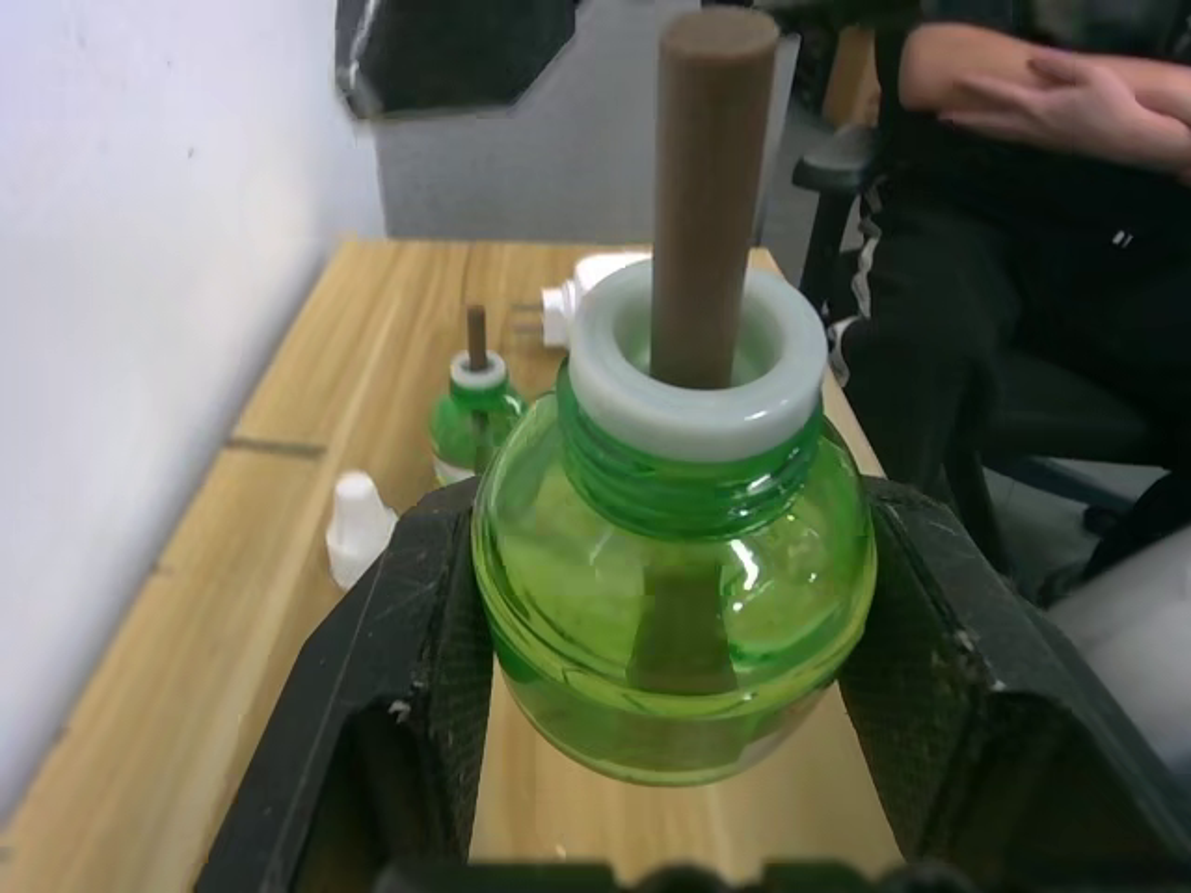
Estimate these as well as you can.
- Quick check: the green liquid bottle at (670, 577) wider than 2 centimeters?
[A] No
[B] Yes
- [B] Yes
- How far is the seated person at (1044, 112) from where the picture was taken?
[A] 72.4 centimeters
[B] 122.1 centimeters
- [A] 72.4 centimeters
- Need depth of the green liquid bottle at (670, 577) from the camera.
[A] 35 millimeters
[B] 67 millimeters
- [B] 67 millimeters
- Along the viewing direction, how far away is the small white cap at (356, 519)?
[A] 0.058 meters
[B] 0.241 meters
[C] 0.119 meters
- [B] 0.241 meters
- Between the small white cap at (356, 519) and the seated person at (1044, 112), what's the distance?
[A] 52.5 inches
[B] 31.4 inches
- [B] 31.4 inches
